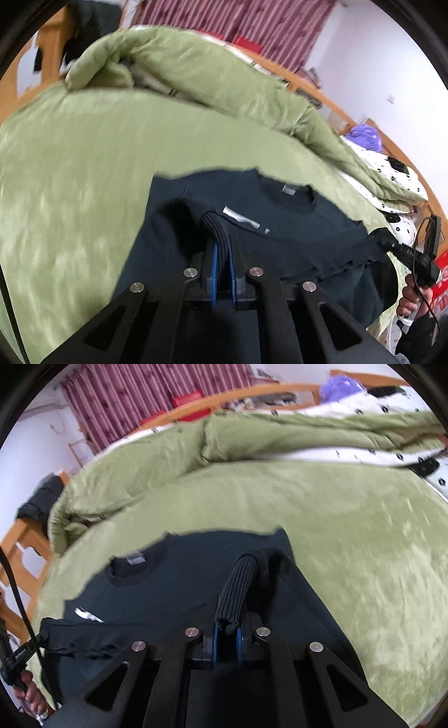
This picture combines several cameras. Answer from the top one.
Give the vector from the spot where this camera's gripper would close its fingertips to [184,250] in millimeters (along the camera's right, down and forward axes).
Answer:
(-39, 24, 41)

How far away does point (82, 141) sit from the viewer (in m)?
0.235

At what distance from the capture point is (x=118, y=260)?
0.497 feet

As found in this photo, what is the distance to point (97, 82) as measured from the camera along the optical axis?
1.287 ft

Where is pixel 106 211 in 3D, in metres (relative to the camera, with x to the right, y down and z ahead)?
(-0.143, 0.020, 0.181)

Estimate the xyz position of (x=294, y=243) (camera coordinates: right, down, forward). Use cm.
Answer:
(11.7, 7.9, 25.2)

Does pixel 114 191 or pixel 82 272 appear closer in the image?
pixel 82 272

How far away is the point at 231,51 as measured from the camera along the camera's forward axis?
0.580 meters

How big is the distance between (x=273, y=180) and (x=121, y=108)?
1.349ft

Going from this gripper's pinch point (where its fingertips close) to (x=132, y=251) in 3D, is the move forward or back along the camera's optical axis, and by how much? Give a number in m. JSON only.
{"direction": "forward", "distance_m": 0.024}

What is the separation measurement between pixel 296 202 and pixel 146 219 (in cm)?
27.6

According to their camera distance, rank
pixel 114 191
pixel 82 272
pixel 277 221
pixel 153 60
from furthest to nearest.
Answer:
pixel 153 60 > pixel 277 221 > pixel 114 191 > pixel 82 272

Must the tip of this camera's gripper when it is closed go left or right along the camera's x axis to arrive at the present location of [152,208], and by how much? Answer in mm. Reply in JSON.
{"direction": "left", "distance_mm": 84}

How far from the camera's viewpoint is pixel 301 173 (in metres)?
0.444

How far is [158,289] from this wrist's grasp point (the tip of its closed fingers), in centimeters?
6.9

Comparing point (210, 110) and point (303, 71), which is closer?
point (210, 110)

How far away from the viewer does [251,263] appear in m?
0.083

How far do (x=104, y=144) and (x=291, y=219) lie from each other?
36.6cm

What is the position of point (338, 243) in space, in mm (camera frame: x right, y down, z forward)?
(237, 100, 280)

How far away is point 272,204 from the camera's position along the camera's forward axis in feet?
0.967

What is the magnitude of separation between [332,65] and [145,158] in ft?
8.458

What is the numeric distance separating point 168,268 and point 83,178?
0.182 m

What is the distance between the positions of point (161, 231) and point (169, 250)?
24 mm

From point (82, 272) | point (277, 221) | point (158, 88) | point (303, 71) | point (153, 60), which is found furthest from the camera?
point (303, 71)

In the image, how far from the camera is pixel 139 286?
0.211 feet

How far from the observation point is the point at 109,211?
0.598 feet

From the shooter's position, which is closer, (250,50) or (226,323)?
(226,323)
